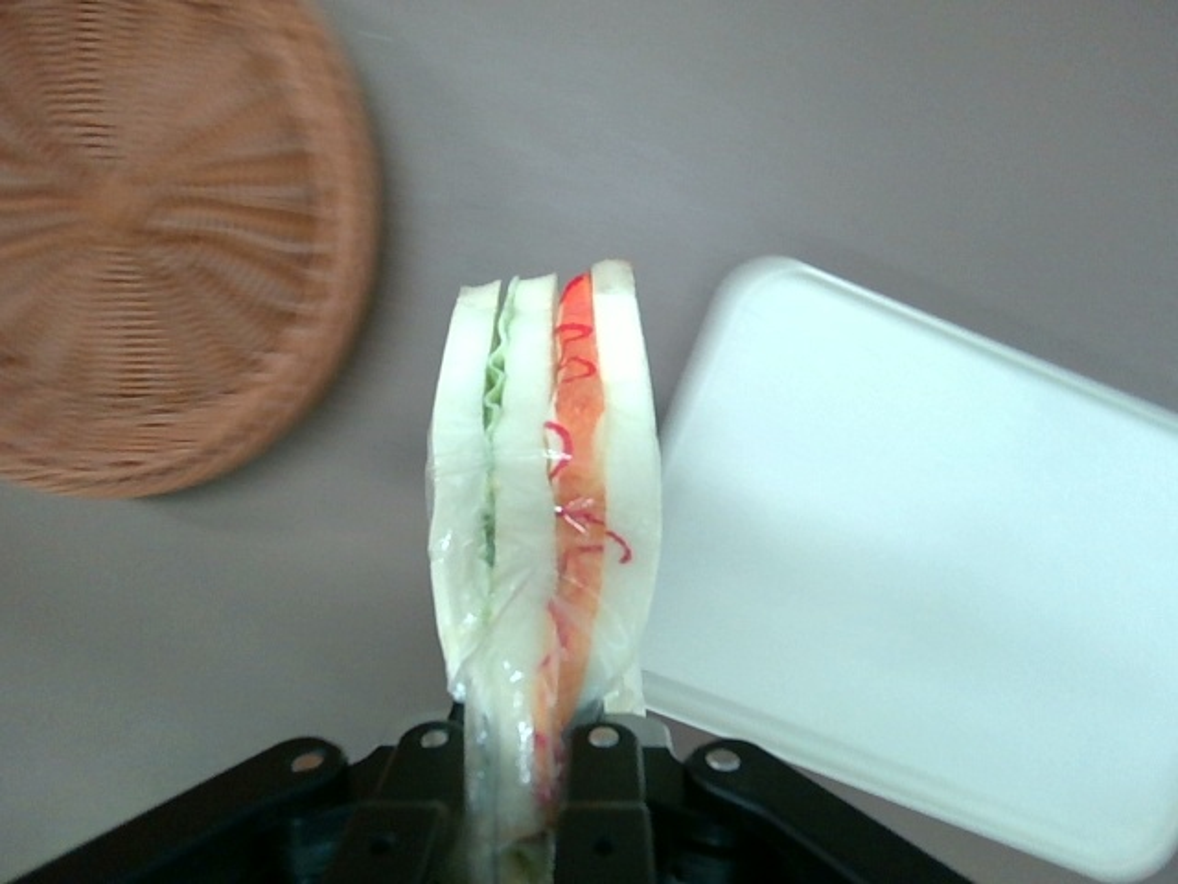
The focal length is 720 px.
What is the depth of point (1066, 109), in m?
0.366
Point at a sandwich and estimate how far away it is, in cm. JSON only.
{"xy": [543, 535], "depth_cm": 14.0}
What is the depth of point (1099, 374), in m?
0.389
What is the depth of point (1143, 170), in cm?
37.0
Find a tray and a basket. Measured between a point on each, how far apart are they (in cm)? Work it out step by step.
Tray: at (921, 553), depth ≈ 40.8 cm
Basket: at (166, 240), depth ≈ 37.4 cm
Difference across the image ≈ 44.7 cm
Depth difference = 40.8 − 37.4 = 3.4 cm
Distance = √(difference across the image² + depth difference²) = √(44.7² + 3.4²) = 44.8 cm
